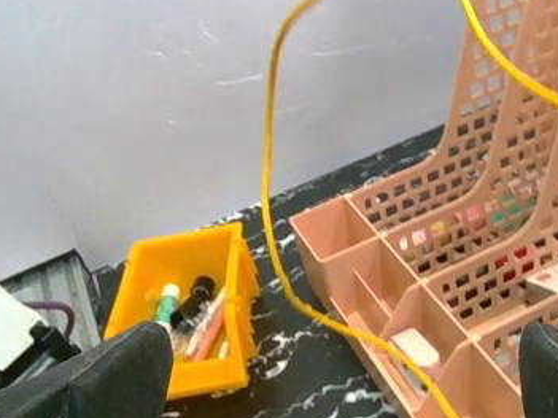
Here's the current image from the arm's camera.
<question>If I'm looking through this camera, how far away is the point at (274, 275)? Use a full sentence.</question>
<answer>The distance between the lens and the point at (274, 275) is 0.775 m.</answer>
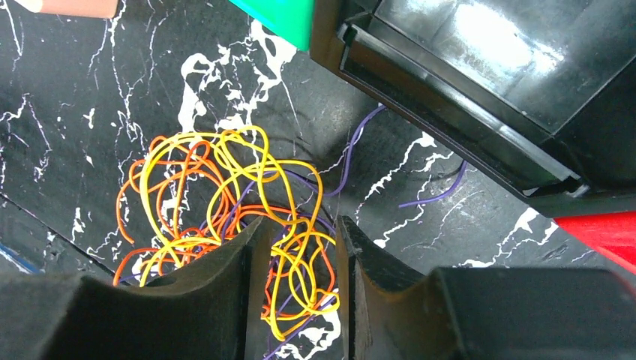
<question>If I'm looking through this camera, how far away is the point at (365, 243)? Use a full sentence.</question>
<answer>The distance between the lens and the point at (365, 243) is 0.103 m.</answer>
